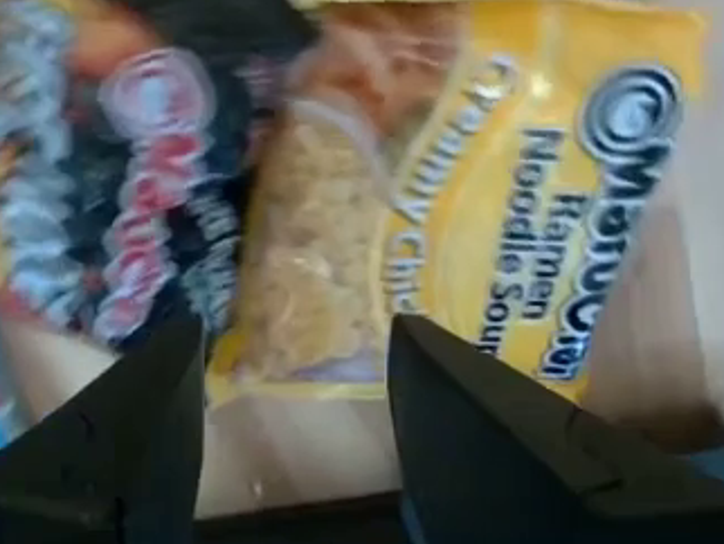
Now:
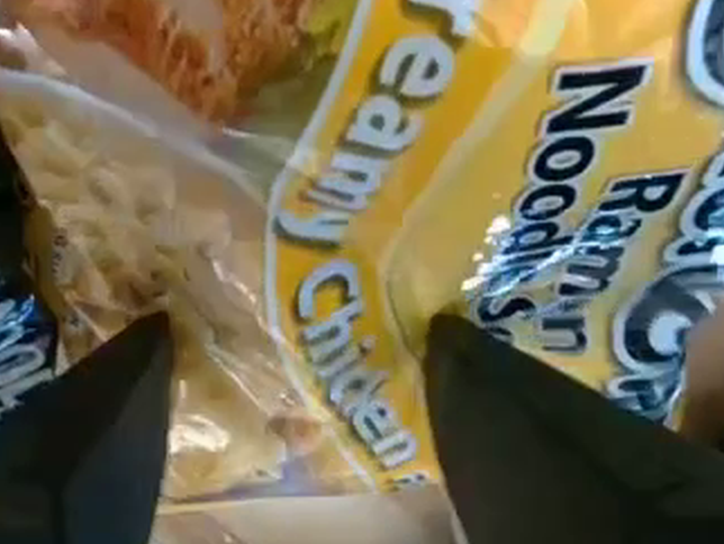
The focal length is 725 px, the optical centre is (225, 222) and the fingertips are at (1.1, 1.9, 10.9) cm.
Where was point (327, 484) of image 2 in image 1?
[377, 374]
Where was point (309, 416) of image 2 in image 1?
[375, 321]
